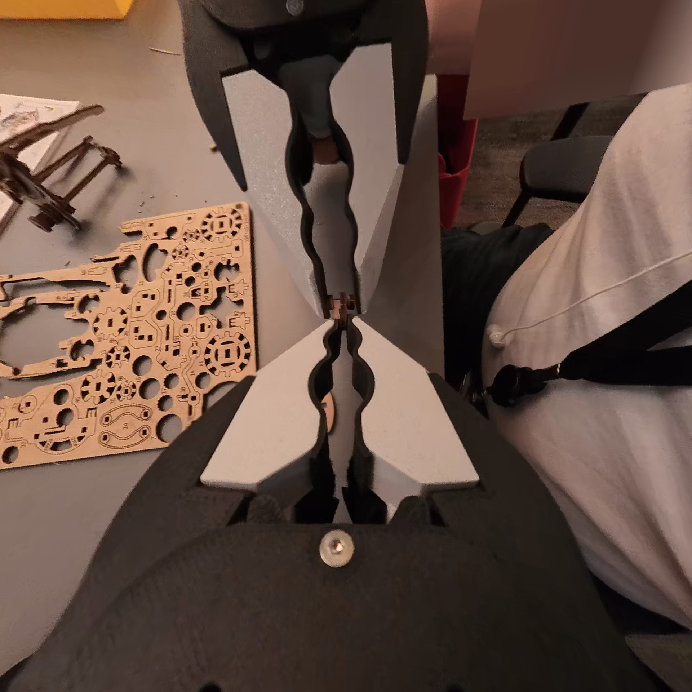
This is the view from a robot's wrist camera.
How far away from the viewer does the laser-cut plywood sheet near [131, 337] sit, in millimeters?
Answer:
roughly 188 millimeters
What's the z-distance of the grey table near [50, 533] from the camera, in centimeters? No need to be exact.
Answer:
roughly 16 centimeters
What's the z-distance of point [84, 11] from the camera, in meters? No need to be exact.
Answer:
roughly 0.29 meters
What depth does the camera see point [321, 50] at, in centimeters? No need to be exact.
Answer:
roughly 12 centimeters
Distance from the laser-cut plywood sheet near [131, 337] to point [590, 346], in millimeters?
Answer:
roughly 267 millimeters
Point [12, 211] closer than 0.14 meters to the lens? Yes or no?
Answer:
no
